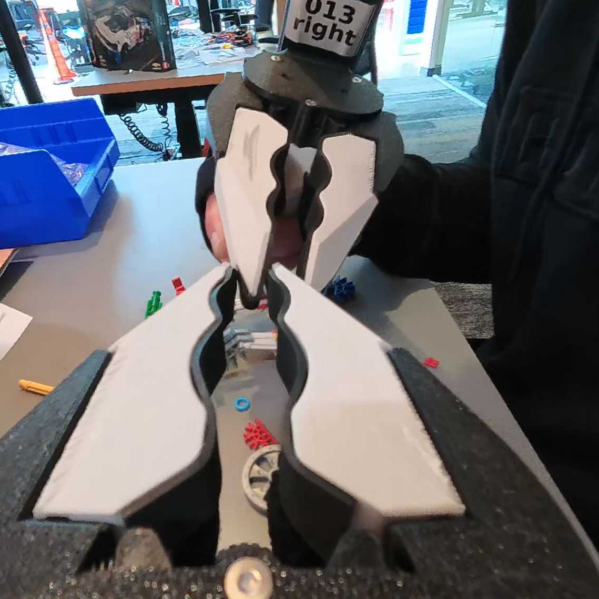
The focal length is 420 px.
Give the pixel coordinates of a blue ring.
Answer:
(242, 404)

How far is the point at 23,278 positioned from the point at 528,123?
1.431 feet

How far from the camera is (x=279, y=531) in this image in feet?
0.664

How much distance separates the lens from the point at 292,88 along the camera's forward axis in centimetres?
20.8

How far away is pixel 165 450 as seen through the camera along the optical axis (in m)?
0.069

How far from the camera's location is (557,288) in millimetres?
263

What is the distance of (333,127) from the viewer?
20.7 cm

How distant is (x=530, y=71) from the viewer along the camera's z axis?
0.273 m

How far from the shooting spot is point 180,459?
2.68 inches

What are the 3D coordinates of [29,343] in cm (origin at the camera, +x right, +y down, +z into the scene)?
(-22.0, 3.5, 31.8)

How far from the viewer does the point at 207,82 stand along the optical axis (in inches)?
58.34

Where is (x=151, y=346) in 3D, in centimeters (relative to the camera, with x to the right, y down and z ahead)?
(-3.4, 1.1, 9.2)

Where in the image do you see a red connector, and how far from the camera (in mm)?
[257, 433], 249 mm

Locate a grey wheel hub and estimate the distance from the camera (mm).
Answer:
[260,482], 228 mm

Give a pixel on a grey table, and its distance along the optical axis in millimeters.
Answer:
(134, 223), 478 millimeters

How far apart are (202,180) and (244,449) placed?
0.514 feet
